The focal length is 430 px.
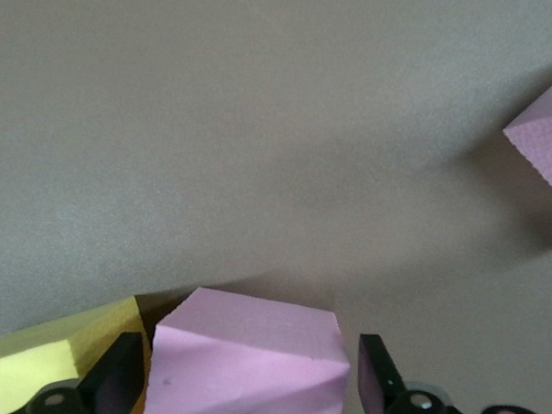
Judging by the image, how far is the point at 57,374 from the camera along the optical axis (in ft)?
0.45

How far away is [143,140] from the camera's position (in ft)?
0.64

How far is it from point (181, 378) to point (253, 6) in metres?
0.16

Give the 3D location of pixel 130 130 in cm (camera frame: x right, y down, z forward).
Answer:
(-6.6, -3.5, 19.4)

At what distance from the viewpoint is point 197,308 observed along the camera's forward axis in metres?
0.16

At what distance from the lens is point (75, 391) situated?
0.11 m

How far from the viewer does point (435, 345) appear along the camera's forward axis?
0.19 meters

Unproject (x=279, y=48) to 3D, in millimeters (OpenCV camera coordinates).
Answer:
(2, -71, 190)

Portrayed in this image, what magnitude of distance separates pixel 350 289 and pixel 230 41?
0.407 feet

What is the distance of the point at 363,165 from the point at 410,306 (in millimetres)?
67

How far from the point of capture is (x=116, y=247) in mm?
196

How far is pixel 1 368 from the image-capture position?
13.7cm

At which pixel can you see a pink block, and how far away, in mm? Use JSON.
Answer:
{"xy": [240, 394], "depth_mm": 135}

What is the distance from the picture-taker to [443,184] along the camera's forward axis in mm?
190

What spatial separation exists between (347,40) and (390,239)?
9.1 cm
